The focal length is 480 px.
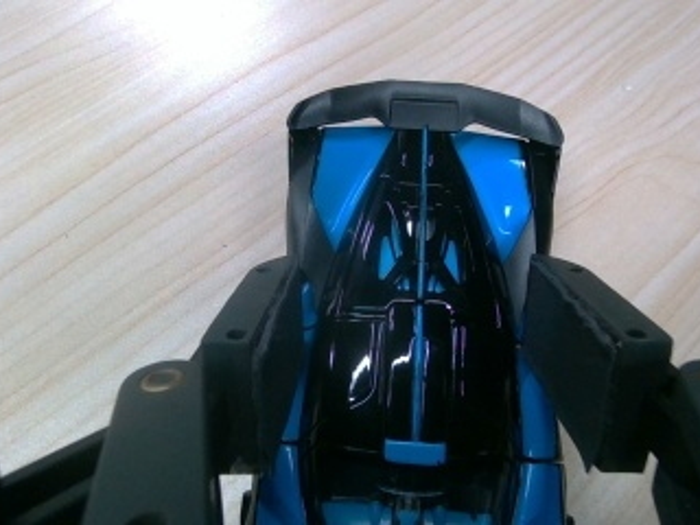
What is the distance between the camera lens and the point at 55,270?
140mm

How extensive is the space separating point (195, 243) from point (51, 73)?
0.287 feet

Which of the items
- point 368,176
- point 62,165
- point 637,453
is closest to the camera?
point 637,453

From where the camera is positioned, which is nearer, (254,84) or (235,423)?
(235,423)

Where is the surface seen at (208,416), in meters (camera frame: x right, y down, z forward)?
(-0.018, 0.020, 0.061)

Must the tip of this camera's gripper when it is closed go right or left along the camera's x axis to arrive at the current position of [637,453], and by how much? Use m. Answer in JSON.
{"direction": "right", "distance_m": 0.028}

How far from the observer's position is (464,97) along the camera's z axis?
103mm

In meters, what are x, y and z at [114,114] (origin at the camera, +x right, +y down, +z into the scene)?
(-0.078, -0.049, 0.161)

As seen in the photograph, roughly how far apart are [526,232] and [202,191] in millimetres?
99

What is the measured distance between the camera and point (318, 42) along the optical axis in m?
0.172

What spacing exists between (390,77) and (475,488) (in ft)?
0.438

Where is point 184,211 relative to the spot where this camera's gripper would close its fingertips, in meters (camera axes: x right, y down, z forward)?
(-0.065, -0.023, 0.034)

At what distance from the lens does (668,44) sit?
0.169 metres

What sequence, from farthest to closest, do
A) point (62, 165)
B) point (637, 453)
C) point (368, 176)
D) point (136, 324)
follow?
point (62, 165) → point (136, 324) → point (368, 176) → point (637, 453)

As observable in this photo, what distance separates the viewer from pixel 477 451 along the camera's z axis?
0.082 meters

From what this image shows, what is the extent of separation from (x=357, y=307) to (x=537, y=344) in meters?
0.034

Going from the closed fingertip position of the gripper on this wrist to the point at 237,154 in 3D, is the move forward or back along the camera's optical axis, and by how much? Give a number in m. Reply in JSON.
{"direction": "forward", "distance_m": 0.041}

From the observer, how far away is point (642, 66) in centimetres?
16.5

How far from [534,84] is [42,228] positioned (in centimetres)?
16.6

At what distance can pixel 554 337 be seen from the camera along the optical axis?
0.081 metres

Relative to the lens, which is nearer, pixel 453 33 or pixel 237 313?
pixel 237 313

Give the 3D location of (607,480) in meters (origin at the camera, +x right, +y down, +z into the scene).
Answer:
(0.063, 0.054, 0.113)

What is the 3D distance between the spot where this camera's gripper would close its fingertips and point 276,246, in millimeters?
48

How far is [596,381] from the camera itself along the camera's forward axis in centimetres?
6.8

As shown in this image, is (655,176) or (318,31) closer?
(655,176)

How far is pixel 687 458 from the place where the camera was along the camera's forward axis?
5.7cm

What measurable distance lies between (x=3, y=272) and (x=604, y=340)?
156 mm
